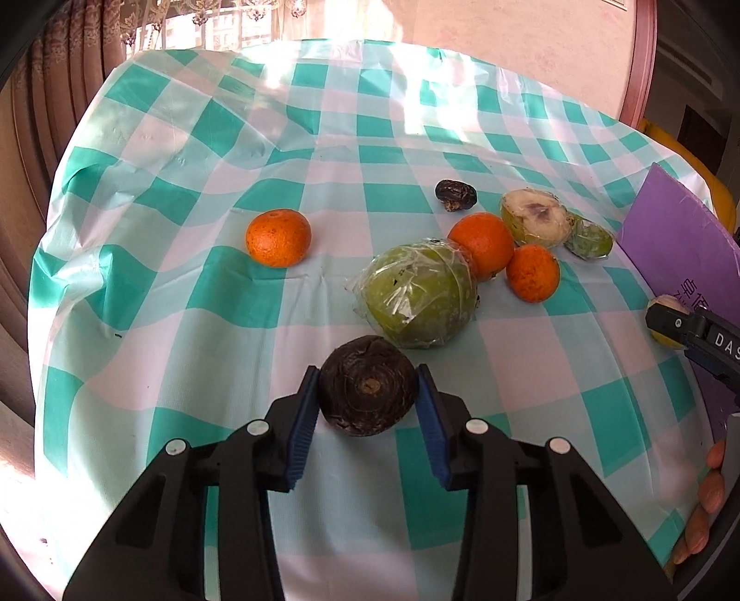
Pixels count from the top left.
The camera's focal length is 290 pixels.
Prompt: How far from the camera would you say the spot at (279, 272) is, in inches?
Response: 6.8 inches

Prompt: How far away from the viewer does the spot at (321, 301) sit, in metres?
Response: 0.161 metres

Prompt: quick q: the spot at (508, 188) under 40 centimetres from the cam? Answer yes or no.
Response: yes

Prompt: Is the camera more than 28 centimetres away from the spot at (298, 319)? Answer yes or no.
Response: no

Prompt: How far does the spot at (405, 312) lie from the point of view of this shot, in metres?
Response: 0.134 metres

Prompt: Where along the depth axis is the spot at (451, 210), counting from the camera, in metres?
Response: 0.233 metres

